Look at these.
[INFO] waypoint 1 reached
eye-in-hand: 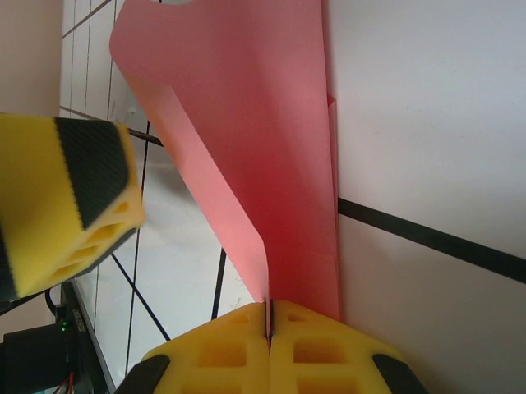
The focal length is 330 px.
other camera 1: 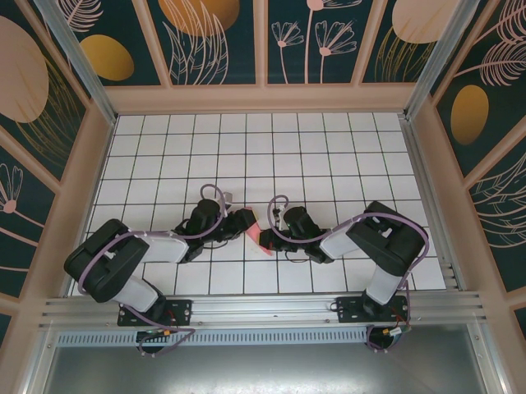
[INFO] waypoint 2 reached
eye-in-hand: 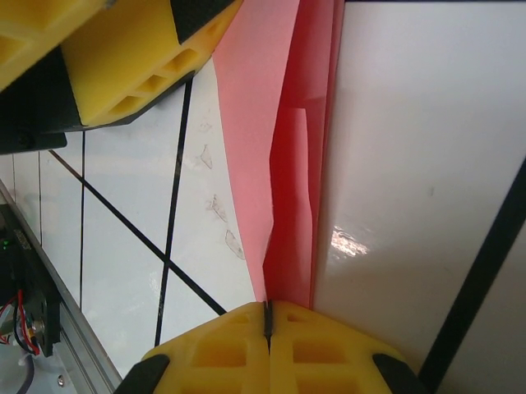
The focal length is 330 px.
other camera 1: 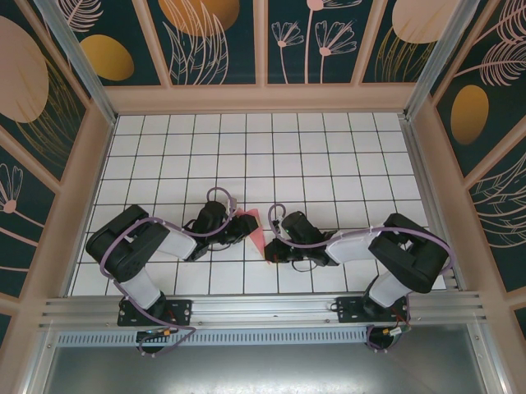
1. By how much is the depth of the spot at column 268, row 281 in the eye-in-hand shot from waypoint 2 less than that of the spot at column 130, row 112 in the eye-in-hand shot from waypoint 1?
5.1 inches
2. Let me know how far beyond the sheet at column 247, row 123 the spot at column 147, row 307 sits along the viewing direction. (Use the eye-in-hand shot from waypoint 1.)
3.9 inches
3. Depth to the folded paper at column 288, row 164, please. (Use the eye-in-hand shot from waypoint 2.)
3.3 inches
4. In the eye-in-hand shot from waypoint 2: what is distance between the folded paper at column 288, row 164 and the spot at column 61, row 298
10.5 inches
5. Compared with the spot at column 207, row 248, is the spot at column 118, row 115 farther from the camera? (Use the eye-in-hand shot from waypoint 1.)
yes
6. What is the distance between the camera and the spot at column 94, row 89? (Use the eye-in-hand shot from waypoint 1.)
12.3 inches
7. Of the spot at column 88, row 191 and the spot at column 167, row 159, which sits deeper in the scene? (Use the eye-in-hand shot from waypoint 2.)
the spot at column 88, row 191
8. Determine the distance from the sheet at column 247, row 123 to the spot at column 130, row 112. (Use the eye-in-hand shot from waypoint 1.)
6.1 inches
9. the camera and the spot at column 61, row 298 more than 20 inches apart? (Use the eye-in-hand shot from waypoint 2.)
no
